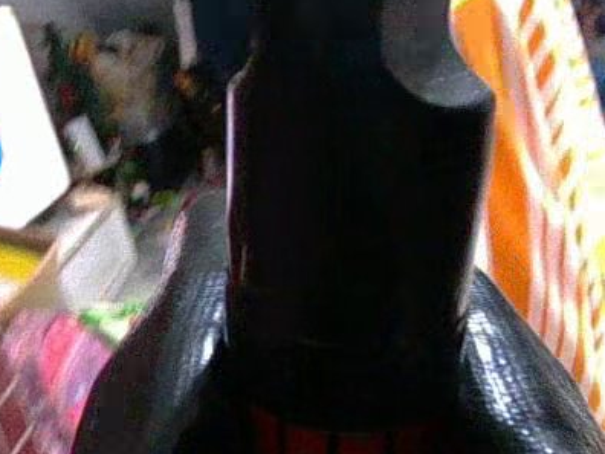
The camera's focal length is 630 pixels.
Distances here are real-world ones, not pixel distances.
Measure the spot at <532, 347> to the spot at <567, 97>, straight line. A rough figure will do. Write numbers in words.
thirty-five inches

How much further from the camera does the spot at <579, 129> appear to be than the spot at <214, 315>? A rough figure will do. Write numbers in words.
thirty-three inches

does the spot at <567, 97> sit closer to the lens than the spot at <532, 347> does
no

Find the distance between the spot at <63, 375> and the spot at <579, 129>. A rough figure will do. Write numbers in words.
thirty-one inches

